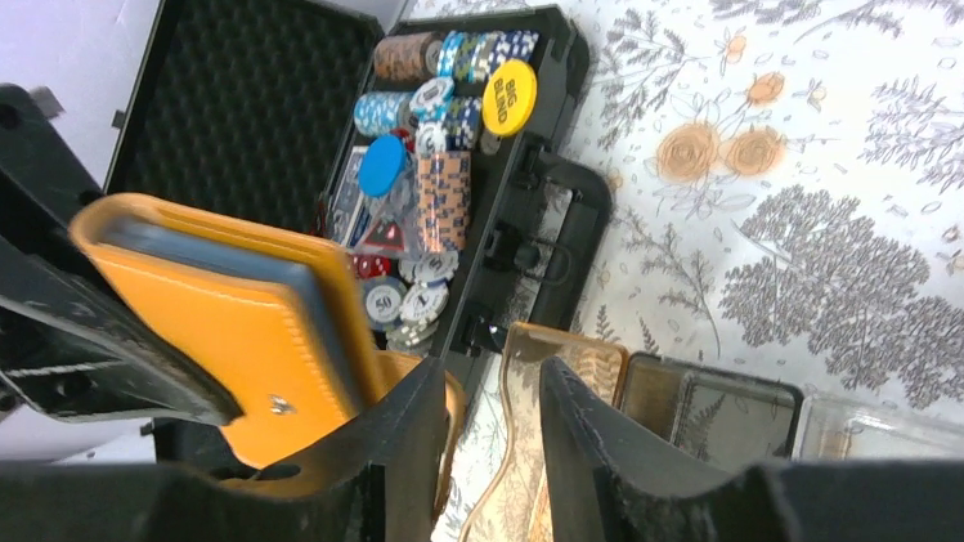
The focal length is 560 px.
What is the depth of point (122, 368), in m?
0.18
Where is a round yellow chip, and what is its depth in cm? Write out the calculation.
Pixel: (510, 97)
Opposite edges: (509, 61), (509, 135)
Size in the image = 135 − 61 = 74 px
Actual size ≈ 5.2 cm
Distance from the camera = focal length × actual size / size in the image = 560 × 5.2 / 74 = 39.4 cm
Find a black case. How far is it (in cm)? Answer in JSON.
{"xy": [241, 135], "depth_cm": 53.9}
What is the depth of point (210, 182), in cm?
53.9
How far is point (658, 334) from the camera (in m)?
0.34
